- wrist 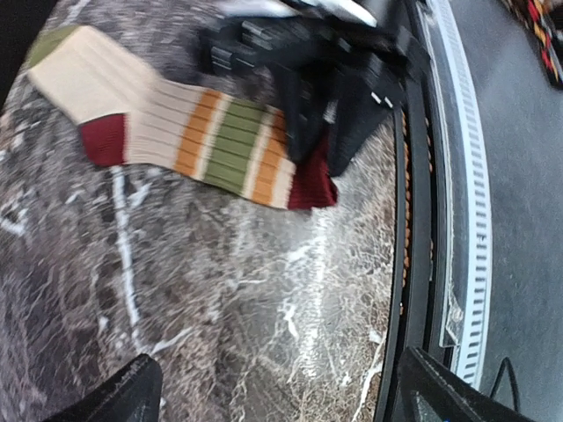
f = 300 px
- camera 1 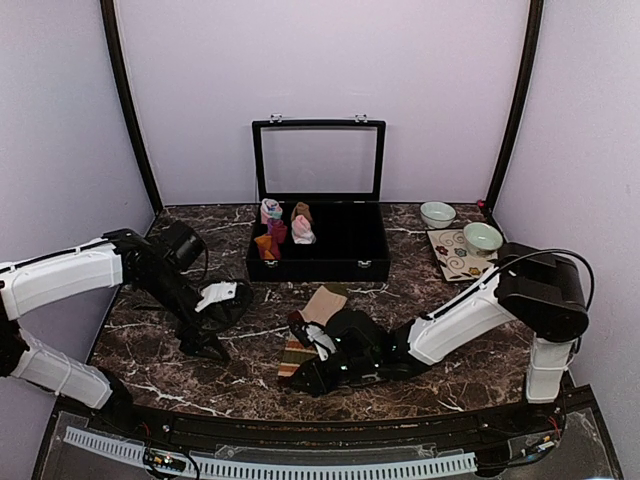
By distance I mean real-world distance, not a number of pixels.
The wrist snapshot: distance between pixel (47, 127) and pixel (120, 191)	0.094 m
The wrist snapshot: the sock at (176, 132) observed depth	0.216 m
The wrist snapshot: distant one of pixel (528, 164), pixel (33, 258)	pixel (528, 164)
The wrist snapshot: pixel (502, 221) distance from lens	0.263 m
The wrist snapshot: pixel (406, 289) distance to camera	0.234 m
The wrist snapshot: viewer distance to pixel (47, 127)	0.195 m
